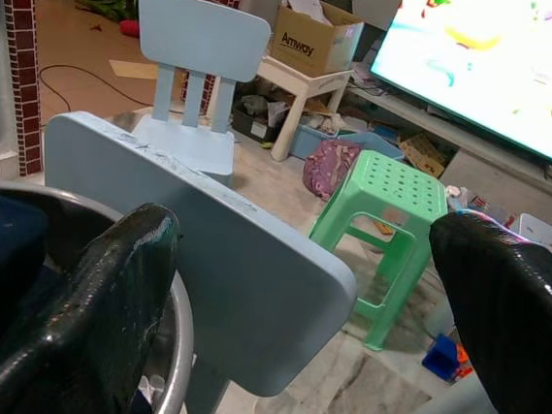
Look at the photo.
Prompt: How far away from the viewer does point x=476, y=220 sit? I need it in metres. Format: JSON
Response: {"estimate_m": 0.088}

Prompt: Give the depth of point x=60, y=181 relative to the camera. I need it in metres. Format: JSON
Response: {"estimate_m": 0.412}

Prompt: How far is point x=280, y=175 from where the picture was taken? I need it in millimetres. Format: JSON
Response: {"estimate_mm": 1454}

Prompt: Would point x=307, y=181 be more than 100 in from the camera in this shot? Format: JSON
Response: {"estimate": false}

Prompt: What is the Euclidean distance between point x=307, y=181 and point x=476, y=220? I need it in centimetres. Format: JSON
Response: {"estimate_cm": 135.5}

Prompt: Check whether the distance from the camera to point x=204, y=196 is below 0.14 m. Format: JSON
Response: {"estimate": false}

